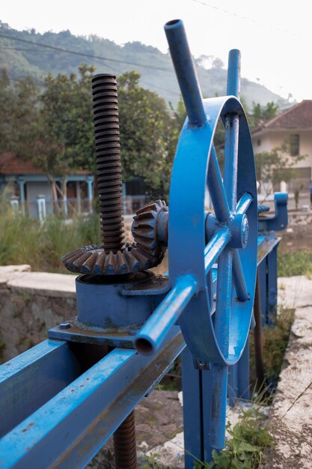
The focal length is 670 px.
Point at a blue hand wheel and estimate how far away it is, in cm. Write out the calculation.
Pixel: (212, 230)
Endpoints: (179, 20), (221, 446)
Size in the image = √((221 - 179)² + (446 - 20)²) = 428 px
Physical size ≈ 77.2 cm
Distance from the camera = focal length × physical size / size in the image = 670 × 77.2 / 428 = 120.9 cm
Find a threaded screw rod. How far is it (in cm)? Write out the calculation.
Pixel: (108, 160)
Endpoints: (102, 73), (113, 252)
Size in the image = √((113 - 102)² + (252 - 73)²) = 179 px
Physical size ≈ 37.3 cm
Distance from the camera = focal length × physical size / size in the image = 670 × 37.3 / 179 = 139.6 cm
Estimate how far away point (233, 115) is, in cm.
138.3
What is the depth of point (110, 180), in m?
1.414
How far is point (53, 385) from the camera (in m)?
1.230
